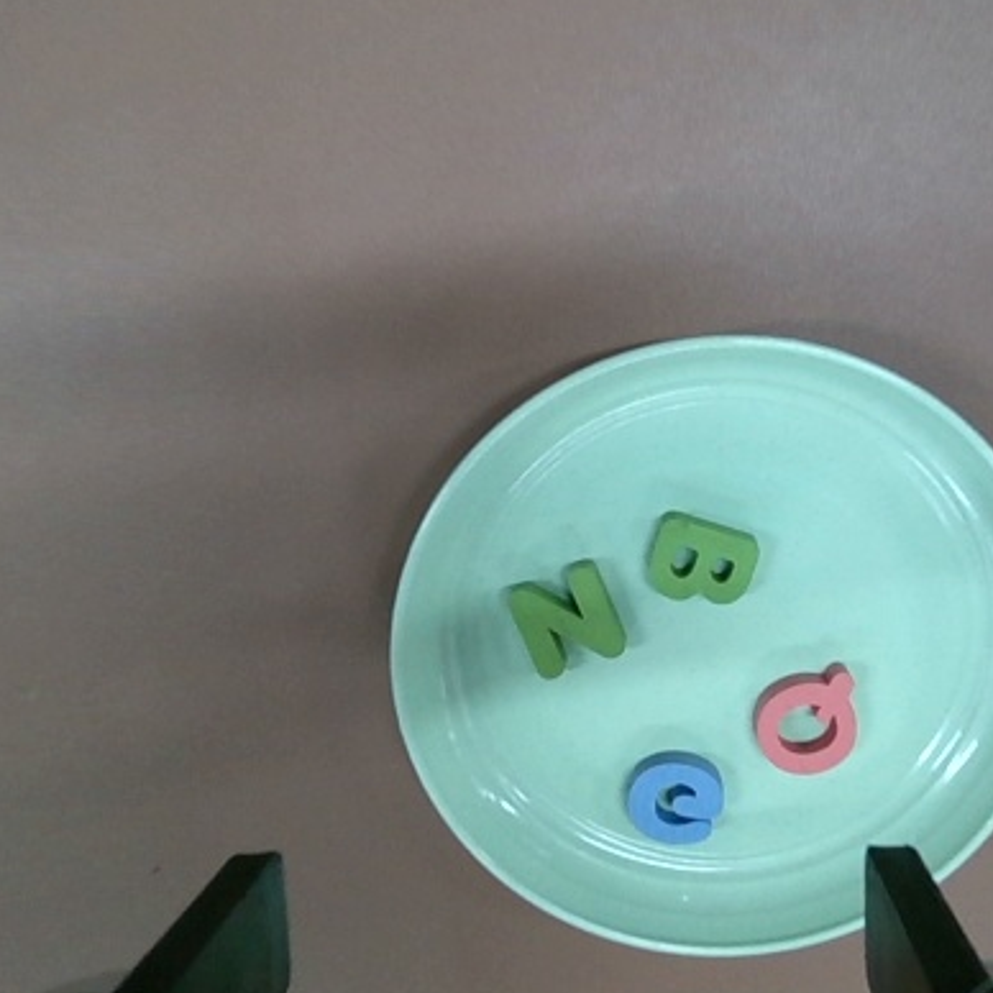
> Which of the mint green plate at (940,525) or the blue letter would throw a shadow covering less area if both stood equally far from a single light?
The blue letter
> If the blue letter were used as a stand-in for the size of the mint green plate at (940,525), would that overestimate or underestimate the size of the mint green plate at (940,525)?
Underestimate
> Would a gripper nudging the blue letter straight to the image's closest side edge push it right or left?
Right
